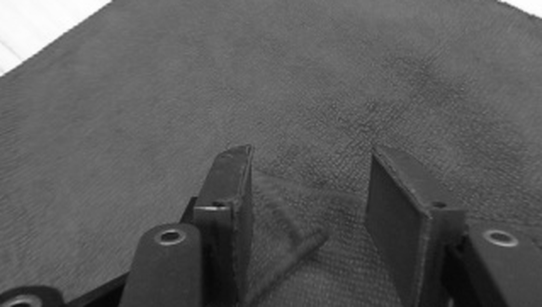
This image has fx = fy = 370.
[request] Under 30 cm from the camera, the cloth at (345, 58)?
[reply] Yes.
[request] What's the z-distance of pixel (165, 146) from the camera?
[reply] 14.9 cm.
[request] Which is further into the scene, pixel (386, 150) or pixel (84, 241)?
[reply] Pixel (84, 241).
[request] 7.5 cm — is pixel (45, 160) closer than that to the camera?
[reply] No.
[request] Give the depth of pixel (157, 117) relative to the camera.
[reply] 15.6 cm.
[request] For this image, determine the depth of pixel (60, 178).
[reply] 14.7 cm.
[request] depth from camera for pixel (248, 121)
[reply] 15.1 cm.
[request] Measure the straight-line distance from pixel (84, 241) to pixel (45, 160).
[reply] 4.2 cm.
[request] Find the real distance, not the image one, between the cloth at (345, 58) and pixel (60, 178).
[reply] 12.8 cm.
